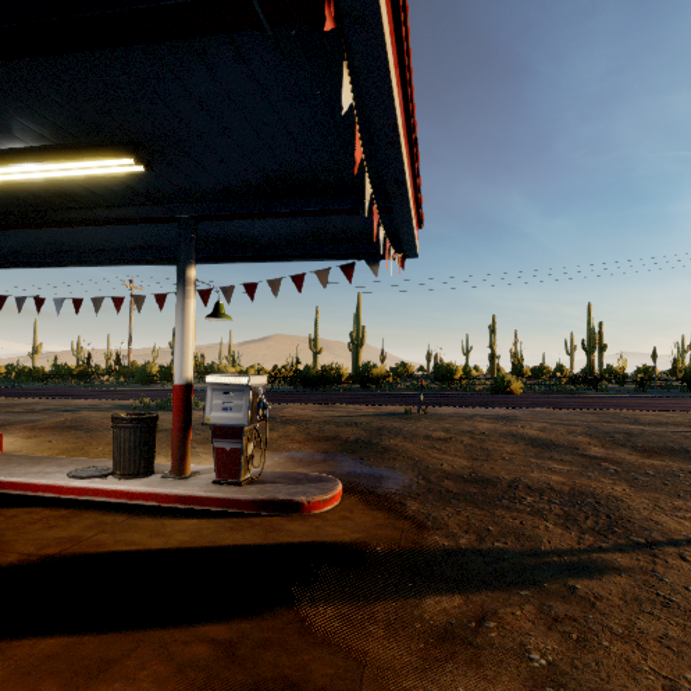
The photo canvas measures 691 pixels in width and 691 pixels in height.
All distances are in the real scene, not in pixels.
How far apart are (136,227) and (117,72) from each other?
4.61 m

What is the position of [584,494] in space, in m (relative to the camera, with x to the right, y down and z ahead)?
(3.46, 2.16, 6.33)

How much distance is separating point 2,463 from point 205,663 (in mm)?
6540

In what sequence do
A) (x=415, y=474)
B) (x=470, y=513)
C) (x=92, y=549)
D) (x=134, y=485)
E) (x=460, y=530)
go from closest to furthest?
1. (x=92, y=549)
2. (x=460, y=530)
3. (x=470, y=513)
4. (x=134, y=485)
5. (x=415, y=474)

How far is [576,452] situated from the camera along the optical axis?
9.03 m

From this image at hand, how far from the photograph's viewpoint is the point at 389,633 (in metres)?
3.21

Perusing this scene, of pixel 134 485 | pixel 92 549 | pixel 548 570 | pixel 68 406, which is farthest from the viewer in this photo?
pixel 68 406

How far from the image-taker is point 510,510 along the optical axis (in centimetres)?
576

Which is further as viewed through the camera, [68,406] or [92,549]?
[68,406]

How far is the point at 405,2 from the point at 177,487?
19.5ft

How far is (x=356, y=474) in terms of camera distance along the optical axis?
7.69 m

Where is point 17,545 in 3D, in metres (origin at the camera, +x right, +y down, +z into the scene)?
(-3.33, 2.04, 4.55)

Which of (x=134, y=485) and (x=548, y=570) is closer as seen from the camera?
(x=548, y=570)

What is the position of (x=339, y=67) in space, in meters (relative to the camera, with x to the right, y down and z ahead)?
(-0.04, -2.25, 3.65)

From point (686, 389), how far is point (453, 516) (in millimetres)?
26923

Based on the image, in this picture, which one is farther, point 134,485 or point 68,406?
point 68,406

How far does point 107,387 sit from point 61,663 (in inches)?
1278

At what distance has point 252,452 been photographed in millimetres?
6415

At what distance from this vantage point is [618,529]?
5073 mm

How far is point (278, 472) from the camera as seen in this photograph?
7045mm

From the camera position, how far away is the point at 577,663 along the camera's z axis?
9.18 feet

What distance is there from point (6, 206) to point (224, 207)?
3600mm

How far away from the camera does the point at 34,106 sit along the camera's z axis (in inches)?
171
